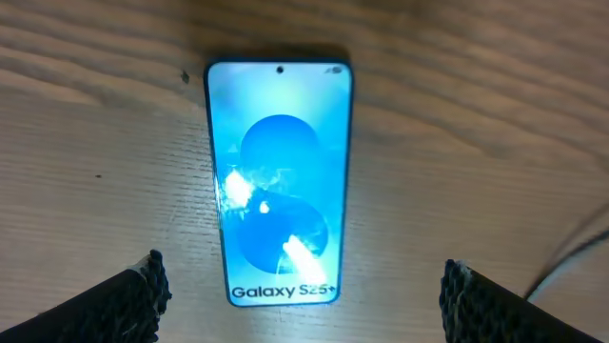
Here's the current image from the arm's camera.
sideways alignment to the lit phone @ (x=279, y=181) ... left: 1.5 cm
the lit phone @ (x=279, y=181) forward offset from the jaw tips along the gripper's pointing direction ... 8.1 cm
